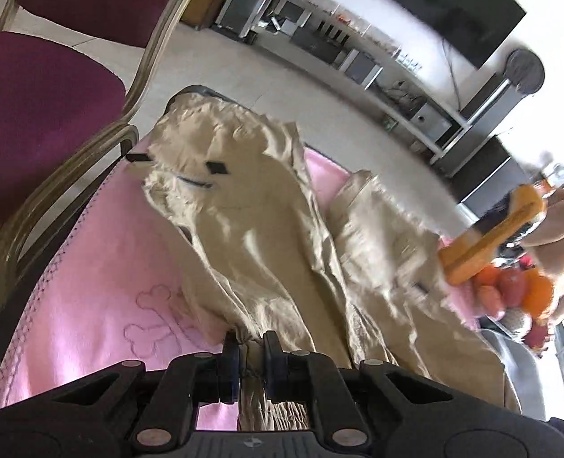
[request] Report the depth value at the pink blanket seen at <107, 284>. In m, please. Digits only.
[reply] 0.27
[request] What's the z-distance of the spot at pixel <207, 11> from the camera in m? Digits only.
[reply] 1.83
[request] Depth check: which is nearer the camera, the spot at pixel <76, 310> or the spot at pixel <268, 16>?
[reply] spot at pixel <76, 310>
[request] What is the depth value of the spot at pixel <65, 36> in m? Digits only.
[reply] 1.22
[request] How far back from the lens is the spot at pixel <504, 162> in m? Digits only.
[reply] 1.94
